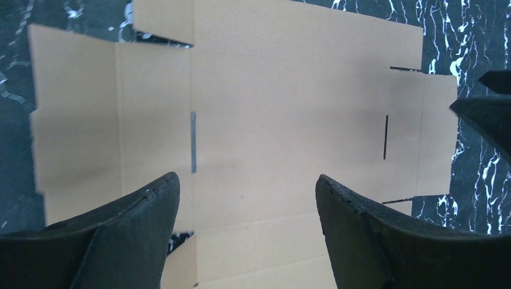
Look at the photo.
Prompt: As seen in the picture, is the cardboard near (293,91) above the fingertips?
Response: Yes.

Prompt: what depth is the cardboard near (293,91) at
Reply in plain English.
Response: It's 290 millimetres away.

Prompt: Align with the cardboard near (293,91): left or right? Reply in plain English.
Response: Right, judging by the image.

